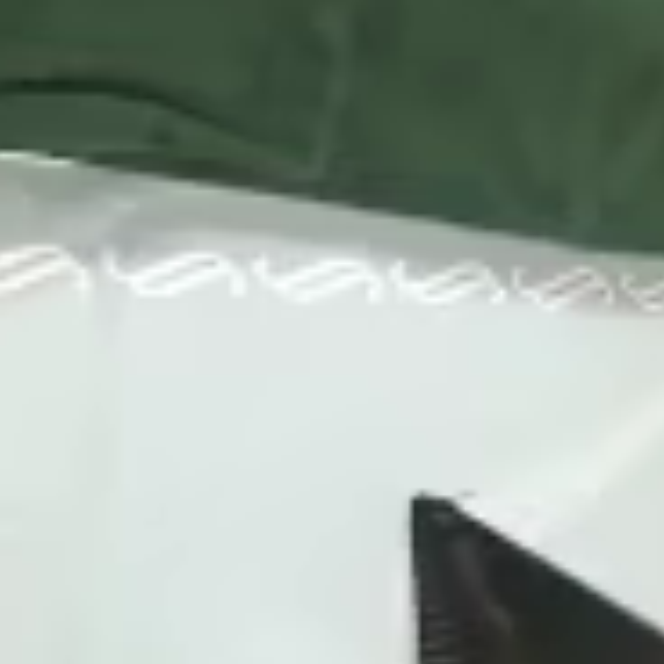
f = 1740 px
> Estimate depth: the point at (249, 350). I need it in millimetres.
340 millimetres
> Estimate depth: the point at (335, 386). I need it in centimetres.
35.5 centimetres
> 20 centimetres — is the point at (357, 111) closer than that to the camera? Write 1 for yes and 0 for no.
0
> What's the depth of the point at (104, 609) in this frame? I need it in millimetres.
330 millimetres
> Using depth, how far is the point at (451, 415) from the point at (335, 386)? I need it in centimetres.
3.4 centimetres
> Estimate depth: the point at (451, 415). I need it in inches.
14.8 inches
